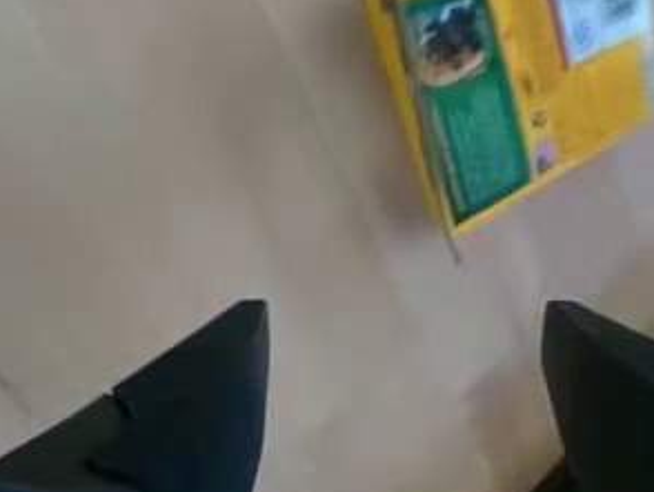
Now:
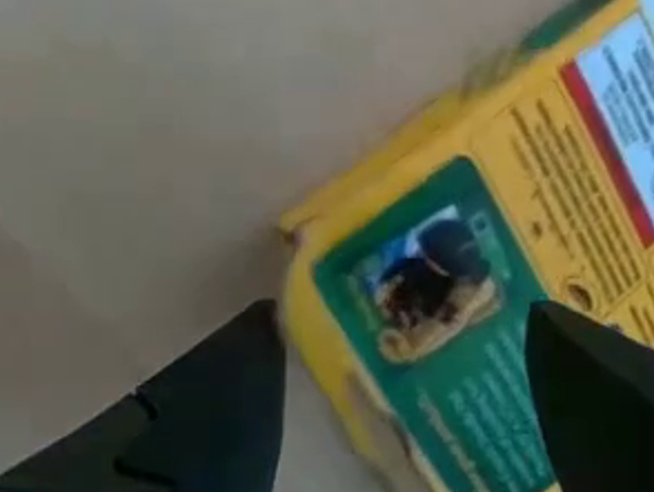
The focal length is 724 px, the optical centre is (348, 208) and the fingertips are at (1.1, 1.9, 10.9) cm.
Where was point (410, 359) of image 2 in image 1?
[432, 84]
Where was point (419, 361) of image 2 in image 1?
[436, 88]
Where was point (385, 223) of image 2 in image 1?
out of view
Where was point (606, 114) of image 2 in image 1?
out of view
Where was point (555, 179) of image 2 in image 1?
[522, 6]
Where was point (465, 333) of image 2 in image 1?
[462, 81]
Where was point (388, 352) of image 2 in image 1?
[421, 74]
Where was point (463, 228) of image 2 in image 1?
[472, 15]
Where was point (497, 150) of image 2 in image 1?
out of view
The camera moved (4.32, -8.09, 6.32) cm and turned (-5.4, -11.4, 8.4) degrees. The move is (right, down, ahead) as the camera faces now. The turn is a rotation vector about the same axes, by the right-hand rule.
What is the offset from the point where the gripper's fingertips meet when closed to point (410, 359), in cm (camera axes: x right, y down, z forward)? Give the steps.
In image 1: (432, 84)
Lens distortion: small
With the camera's turn undone = (432, 84) rotated by (5.4, 11.4, -8.4) degrees = (561, -17)
Parallax in y = -17 − 359 = -376 px
Pixels from centre = -17 − 208 = -225 px
Depth = (focal length × move down − pixels from centre × move ahead) / parallax = (724 × (-8.09) − (-225) × 6.32) / (-376) = (-5857.16 − (-1422)) / (-376) = -4435.16 / (-376) = 11.8 cm
Right of the camera = (x − centre x) × depth / focal length = (410 − 348) × 11.8 / 724 = 1.0 cm
Down from the camera = (y − centre y) × depth / focal length = (359 − 208) × 11.8 / 724 = 2.5 cm
Offset = (right, down, depth) − fingertips = (1.0, 2.5, 11.8) − (1.1, 1.9, 10.9) = (-0.1, 0.6, 0.9) cm
If I closed now, would that point be between the fingertips? maybe
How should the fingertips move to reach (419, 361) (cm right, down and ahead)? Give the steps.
In image 1: (436, 88)
Lens distortion: small
With the camera's turn undone = (436, 88) rotated by (5.4, 11.4, -8.4) degrees = (566, -14)
Parallax in y = -14 − 361 = -375 px
Pixels from centre = -14 − 208 = -222 px
Depth = (focal length × move down − pixels from centre × move ahead) / parallax = (724 × (-8.09) − (-222) × 6.32) / (-375) = (-5857.16 − (-1403.04)) / (-375) = -4454.12 / (-375) = 11.9 cm
Right of the camera = (x − centre x) × depth / focal length = (419 − 348) × 11.9 / 724 = 1.2 cm
Down from the camera = (y − centre y) × depth / focal length = (361 − 208) × 11.9 / 724 = 2.5 cm
Offset = (right, down, depth) − fingertips = (1.2, 2.5, 11.9) − (1.1, 1.9, 10.9) = (0.1, 0.6, 1.0) cm
If I closed now, would that point be between the fingertips? maybe
